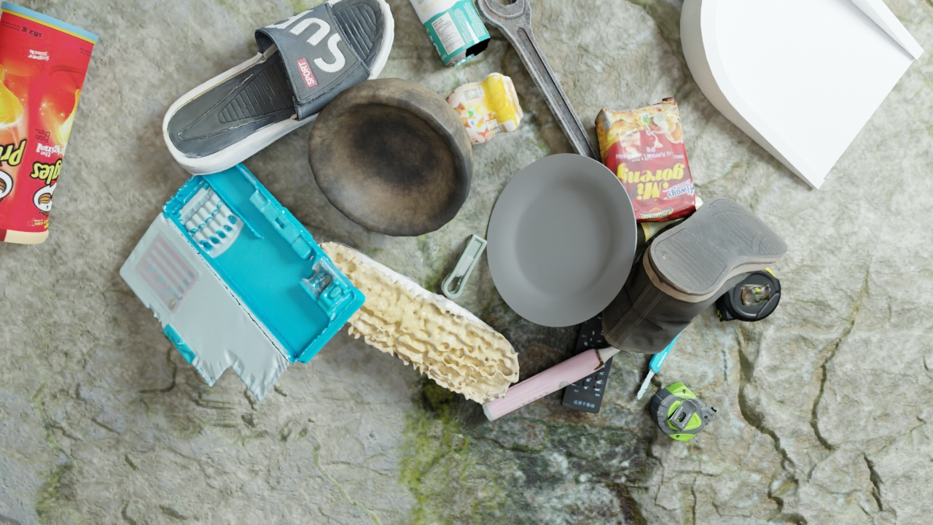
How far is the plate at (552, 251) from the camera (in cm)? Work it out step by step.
Edge pixels: (561, 154), (561, 327)
Actual size parallel to the image plane ≈ 17.9 cm
Size in the image = 327 − 154 = 173 px
Focal length ≈ 670 px
Depth = focal length × actual size / size in the image = 670 × 17.9 / 173 = 69.3 cm
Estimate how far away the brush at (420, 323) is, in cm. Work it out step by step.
Edge pixels: (320, 247), (517, 357)
Actual size parallel to the image plane ≈ 24.4 cm
Size in the image = √((517 − 320)² + (357 − 247)²) = 226 px
Depth = focal length × actual size / size in the image = 670 × 24.4 / 226 = 72.3 cm
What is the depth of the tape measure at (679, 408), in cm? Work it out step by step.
Edge pixels: (656, 392), (702, 429)
Actual size parallel to the image plane ≈ 6.8 cm
Size in the image = √((702 − 656)² + (429 − 392)²) = 59 px
Depth = focal length × actual size / size in the image = 670 × 6.8 / 59 = 77.2 cm
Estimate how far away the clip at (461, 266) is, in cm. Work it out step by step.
Edge pixels: (478, 236), (447, 297)
Actual size parallel to the image plane ≈ 7.6 cm
Size in the image = √((478 − 447)² + (297 − 236)²) = 68 px
Depth = focal length × actual size / size in the image = 670 × 7.6 / 68 = 74.9 cm
